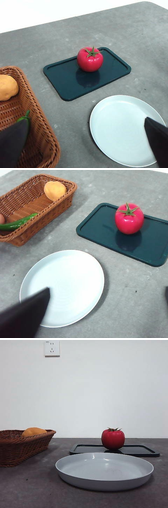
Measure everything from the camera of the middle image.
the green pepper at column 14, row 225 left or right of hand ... left
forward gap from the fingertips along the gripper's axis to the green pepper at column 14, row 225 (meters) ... 0.346
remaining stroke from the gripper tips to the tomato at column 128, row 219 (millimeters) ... 296
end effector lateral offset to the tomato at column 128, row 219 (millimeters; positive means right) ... 54
